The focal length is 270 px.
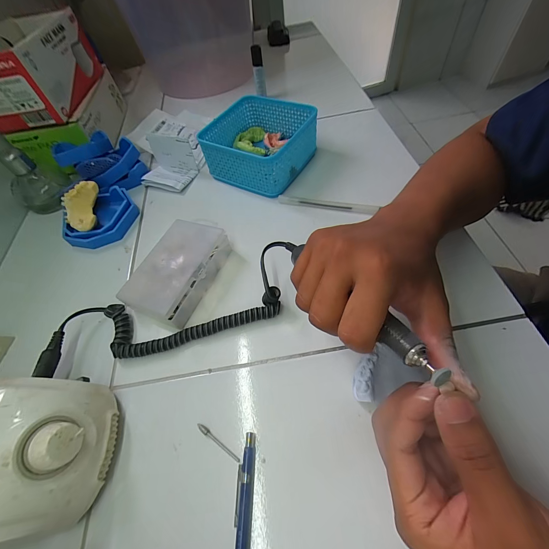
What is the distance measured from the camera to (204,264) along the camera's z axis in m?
0.289

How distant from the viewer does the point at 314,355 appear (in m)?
0.256

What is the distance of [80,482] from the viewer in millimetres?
196

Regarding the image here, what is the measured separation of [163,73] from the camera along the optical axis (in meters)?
0.699

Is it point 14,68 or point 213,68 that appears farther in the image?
point 213,68

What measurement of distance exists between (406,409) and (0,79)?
21.80 inches

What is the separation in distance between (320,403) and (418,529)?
0.343 feet

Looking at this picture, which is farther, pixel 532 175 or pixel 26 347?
pixel 26 347

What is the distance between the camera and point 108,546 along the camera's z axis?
194 mm

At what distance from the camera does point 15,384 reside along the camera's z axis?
20.7 cm

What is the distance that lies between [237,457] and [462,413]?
0.555 ft

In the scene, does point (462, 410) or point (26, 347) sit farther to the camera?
point (26, 347)

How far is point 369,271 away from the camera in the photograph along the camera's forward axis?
16.2 cm

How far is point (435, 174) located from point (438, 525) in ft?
0.904

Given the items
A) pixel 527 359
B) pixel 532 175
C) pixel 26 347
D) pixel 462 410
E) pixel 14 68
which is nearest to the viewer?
pixel 462 410

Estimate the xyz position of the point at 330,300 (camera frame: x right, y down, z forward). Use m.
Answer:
(0.036, 0.017, 0.175)

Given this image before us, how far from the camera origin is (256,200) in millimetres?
382

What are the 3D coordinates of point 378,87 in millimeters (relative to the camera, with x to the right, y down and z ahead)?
(716, -1293, 1879)

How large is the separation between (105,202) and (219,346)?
0.285m

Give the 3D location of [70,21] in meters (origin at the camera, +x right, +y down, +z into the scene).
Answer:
(-0.312, -0.386, 0.415)

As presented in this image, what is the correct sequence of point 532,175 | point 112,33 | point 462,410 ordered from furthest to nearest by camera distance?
1. point 112,33
2. point 532,175
3. point 462,410

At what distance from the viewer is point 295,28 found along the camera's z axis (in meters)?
0.757

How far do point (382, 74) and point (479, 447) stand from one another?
2.333 meters
